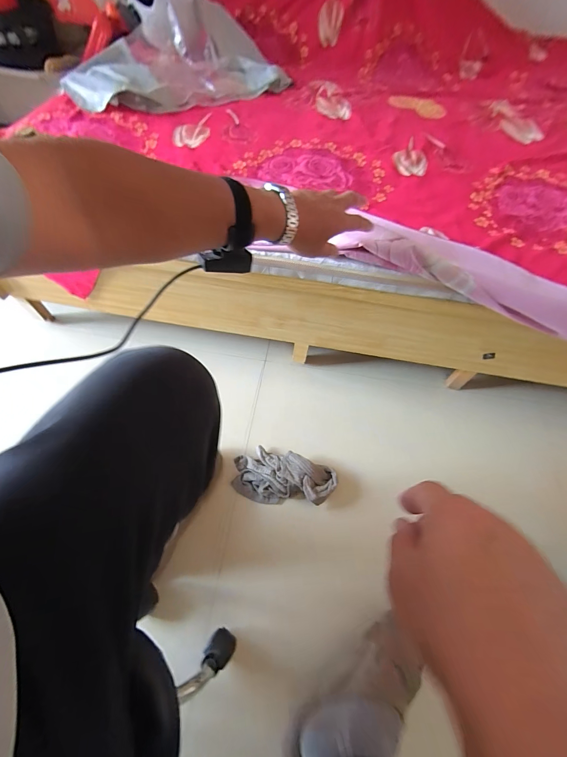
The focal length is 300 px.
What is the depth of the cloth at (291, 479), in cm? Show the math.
Endpoints: (234, 465), (337, 485)
True size ≈ 24.5 cm
Size in pixels = sqrt((337 - 234)^2 + (485 - 465)^2) = 105 px
Distance from the camera = focal length * true size / size in pixels = 300 * 24.5 / 105 = 70.0 cm
